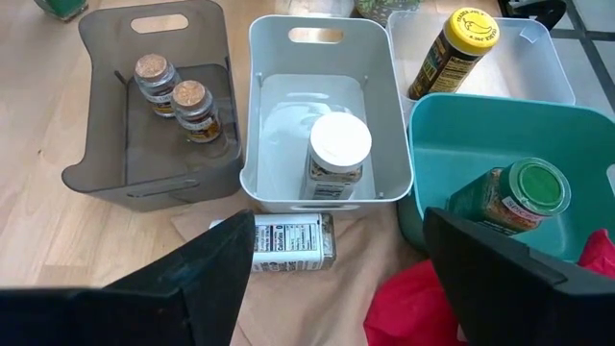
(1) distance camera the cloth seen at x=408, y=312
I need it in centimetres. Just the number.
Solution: 25.8
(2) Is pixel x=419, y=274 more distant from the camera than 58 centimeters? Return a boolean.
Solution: false
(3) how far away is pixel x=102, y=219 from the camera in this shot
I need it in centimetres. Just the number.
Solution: 30.3
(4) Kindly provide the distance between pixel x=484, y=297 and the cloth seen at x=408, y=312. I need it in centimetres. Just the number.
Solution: 20.6
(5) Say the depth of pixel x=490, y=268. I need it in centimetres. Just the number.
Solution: 7.2
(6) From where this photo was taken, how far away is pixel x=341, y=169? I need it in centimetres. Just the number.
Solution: 22.3
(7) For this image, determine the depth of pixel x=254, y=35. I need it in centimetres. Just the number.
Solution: 31.0
